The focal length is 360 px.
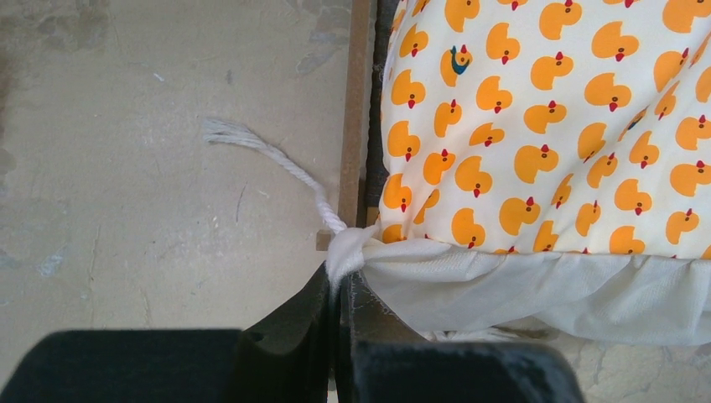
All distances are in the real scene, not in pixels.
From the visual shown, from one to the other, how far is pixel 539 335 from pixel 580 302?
10.7 cm

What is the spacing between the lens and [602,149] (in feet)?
0.498

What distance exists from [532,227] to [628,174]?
0.167ft

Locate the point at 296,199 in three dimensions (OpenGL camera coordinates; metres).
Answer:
(-0.050, 0.004, -0.278)

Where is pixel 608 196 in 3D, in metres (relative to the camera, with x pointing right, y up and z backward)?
(0.109, 0.004, -0.157)

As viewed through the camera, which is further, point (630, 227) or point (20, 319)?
point (20, 319)

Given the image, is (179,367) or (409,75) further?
(409,75)

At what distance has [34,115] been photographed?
267mm

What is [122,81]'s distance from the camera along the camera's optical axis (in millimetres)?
271

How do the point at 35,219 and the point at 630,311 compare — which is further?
the point at 35,219

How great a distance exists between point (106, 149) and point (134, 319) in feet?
0.427

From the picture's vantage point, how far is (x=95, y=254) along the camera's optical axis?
267mm

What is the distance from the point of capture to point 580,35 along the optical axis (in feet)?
0.489

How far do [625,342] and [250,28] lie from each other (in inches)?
13.00

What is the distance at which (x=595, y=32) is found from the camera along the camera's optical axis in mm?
147

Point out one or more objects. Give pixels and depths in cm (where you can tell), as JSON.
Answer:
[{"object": "white cord", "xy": [277, 160]}, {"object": "bare table", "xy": [127, 168], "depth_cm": 27.0}]

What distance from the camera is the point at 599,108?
14.8cm

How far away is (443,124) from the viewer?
0.514 ft
